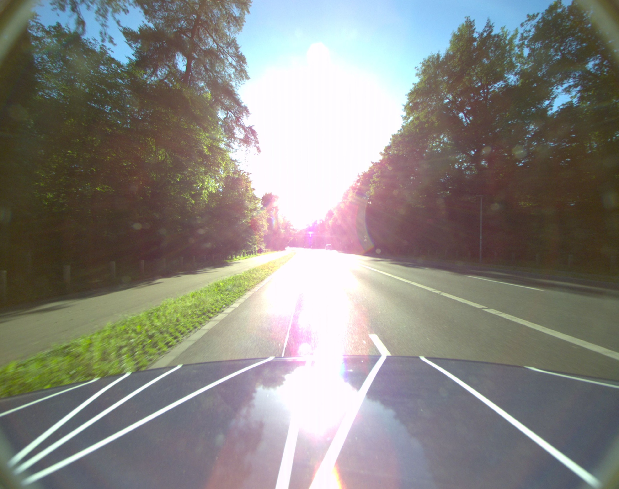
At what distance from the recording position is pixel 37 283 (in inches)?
296

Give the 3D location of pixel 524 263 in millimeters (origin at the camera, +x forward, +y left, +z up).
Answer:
(16379, -16136, -1244)

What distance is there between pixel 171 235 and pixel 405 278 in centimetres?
1564

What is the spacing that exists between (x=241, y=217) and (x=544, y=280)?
22.8m

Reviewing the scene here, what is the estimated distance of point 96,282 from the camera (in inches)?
355

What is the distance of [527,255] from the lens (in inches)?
631

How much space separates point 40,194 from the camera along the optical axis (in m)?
7.41

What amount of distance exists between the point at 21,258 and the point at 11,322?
3530 mm

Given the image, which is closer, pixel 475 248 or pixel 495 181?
pixel 495 181

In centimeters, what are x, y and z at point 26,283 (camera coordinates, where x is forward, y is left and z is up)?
(726, 948, -121)

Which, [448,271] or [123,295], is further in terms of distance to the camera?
[448,271]

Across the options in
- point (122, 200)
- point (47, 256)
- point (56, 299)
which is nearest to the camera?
point (56, 299)

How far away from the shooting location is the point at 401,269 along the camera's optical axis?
14.0m

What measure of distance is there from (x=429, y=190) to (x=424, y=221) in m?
9.01

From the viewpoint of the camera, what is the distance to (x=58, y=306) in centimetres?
622

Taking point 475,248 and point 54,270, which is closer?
point 54,270

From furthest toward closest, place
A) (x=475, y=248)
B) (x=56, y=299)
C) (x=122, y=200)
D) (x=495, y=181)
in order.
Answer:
(x=475, y=248) > (x=495, y=181) > (x=122, y=200) > (x=56, y=299)

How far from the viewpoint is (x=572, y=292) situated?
698cm

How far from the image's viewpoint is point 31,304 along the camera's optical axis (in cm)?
622

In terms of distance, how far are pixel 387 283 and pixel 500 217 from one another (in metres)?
19.0

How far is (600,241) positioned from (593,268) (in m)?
1.43

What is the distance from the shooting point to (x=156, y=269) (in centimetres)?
1301

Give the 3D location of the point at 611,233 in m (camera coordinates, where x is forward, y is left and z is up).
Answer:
(11.37, -15.74, 0.72)
